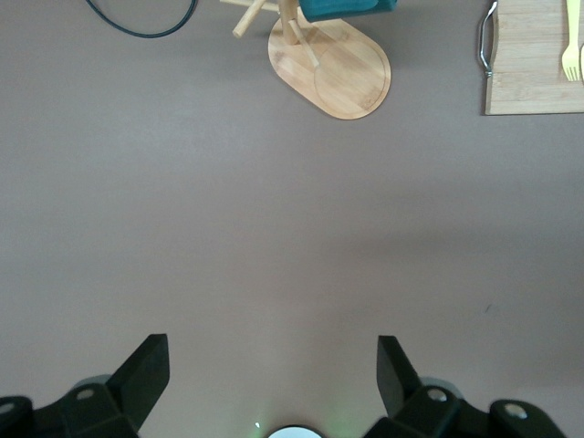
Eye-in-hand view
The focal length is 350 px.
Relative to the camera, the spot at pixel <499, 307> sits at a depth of 0.675 metres.
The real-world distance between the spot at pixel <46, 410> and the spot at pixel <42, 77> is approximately 0.697 metres.
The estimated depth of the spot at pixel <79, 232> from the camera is 0.662 metres.
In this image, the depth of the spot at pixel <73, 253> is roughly 0.670 metres.
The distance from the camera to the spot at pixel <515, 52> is 0.574 metres.
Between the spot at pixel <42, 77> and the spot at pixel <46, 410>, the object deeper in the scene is the spot at pixel <42, 77>.
